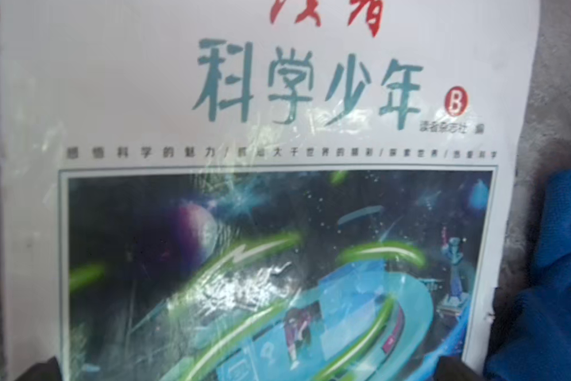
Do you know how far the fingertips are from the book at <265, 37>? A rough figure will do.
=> 4 inches away.
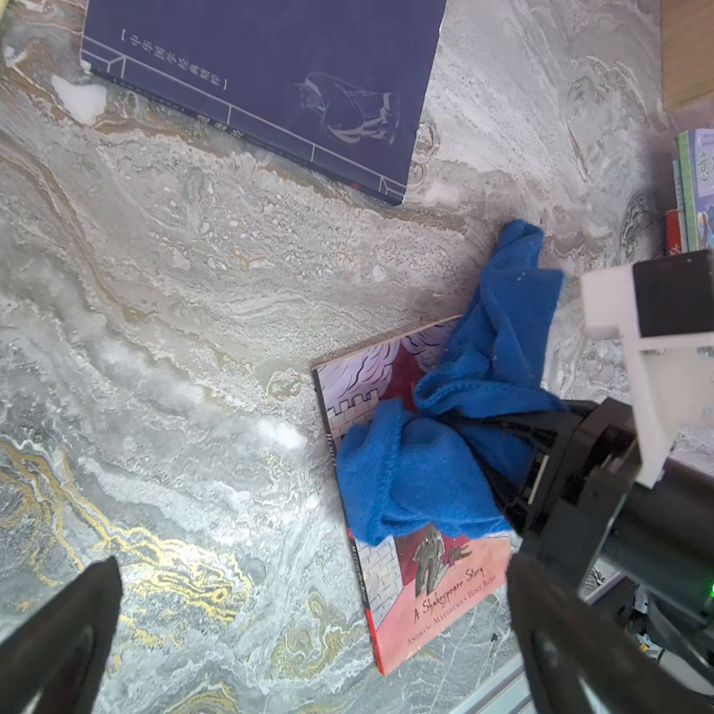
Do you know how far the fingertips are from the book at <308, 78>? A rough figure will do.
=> 9 inches away.
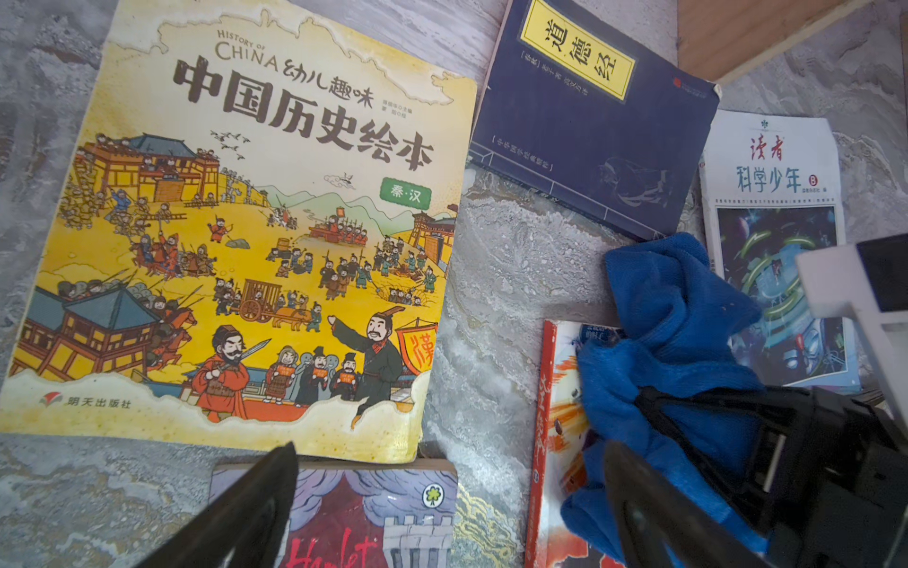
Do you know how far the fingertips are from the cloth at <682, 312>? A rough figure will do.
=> 7 inches away.
